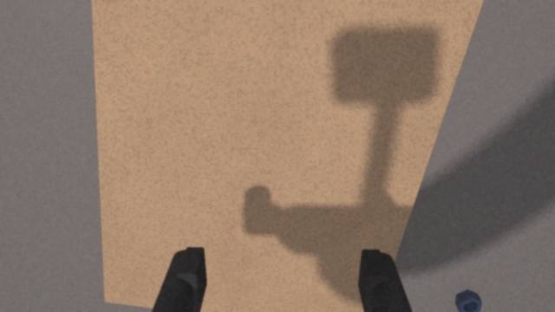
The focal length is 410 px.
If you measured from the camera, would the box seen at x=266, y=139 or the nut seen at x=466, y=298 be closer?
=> box
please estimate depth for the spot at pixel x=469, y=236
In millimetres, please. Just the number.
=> 347
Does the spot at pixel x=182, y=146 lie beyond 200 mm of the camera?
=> yes
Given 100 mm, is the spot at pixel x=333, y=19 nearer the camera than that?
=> no
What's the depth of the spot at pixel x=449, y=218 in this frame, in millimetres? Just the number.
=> 340
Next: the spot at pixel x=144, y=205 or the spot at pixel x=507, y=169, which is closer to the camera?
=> spot at pixel x=144, y=205
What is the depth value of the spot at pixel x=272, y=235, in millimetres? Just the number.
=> 282
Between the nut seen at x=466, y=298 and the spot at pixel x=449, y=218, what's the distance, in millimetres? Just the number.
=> 83
